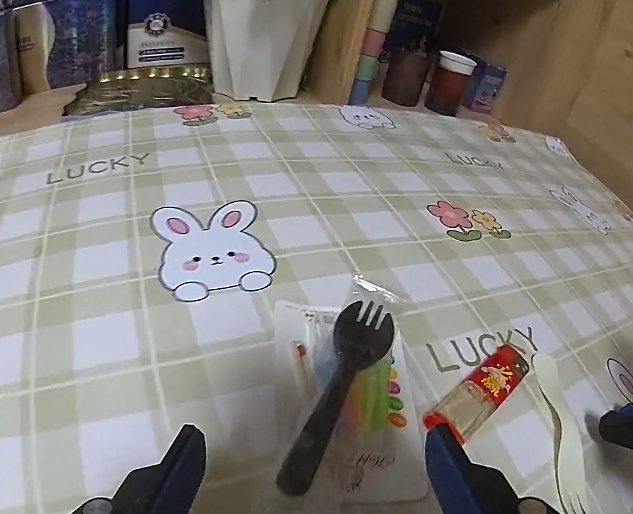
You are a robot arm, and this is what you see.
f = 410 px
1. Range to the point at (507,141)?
0.575 m
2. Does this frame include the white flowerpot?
Yes
